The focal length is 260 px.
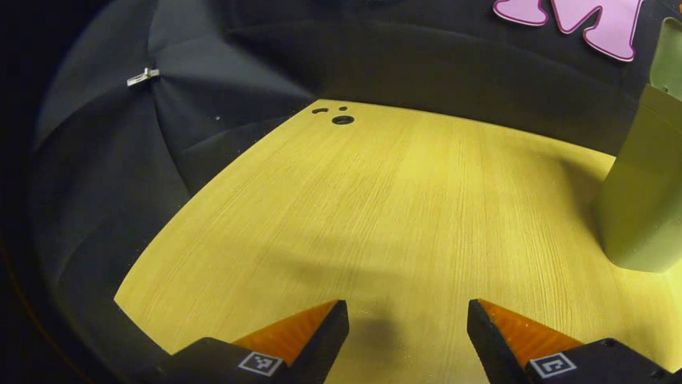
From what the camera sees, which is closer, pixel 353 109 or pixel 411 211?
pixel 411 211

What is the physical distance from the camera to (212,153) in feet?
2.361

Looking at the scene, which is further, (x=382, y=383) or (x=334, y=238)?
(x=334, y=238)

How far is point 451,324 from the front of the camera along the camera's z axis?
0.212m

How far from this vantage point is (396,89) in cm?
58.8

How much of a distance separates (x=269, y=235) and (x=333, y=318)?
229 mm

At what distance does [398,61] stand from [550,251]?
0.544 m

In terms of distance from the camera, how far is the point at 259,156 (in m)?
0.503

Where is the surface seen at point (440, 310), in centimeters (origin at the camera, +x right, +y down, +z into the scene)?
(9.8, 14.3, 22.8)

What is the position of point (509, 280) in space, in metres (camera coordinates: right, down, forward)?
(0.195, 0.124, 0.240)

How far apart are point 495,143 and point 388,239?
40.4cm

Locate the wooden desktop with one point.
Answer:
(403, 217)

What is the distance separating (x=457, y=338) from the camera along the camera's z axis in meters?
0.198

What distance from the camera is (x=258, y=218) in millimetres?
360

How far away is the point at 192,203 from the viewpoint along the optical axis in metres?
0.394

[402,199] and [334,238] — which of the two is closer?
[334,238]

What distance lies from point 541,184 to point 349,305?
0.423m

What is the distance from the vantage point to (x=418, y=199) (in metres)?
0.372
